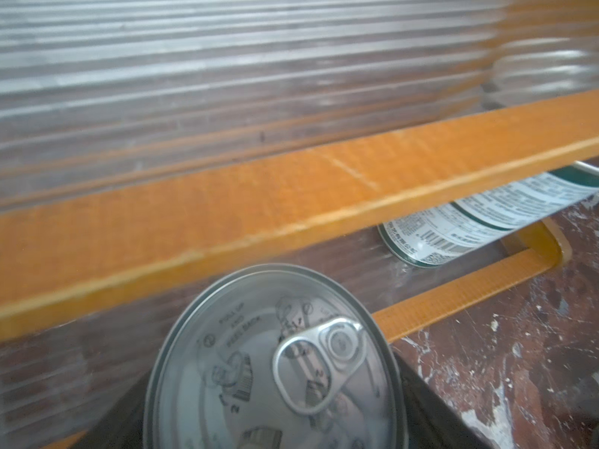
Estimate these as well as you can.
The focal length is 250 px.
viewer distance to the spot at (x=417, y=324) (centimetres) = 18.9
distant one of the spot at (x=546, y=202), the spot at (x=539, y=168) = spot at (x=546, y=202)
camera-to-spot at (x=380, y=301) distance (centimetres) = 20.3
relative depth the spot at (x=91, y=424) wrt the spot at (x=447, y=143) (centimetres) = 7.4
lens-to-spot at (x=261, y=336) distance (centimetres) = 8.0
